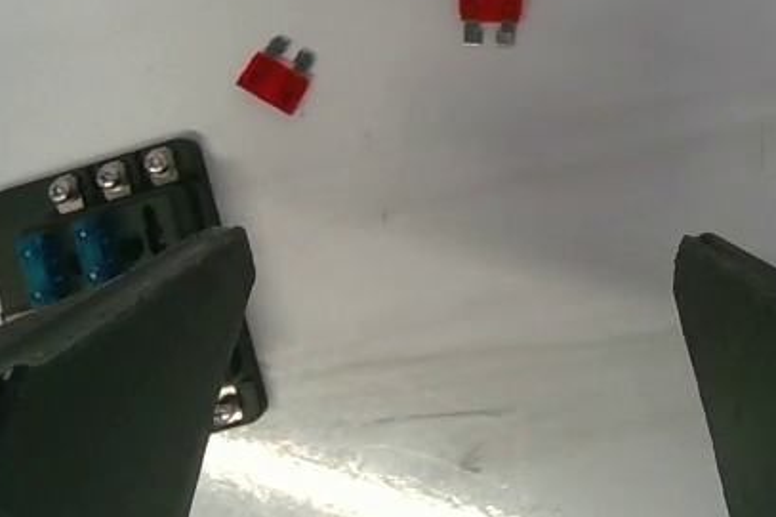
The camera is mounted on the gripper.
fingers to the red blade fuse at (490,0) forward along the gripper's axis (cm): 9.1
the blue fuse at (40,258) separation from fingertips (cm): 12.1
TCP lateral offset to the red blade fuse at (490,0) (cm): right 1.0
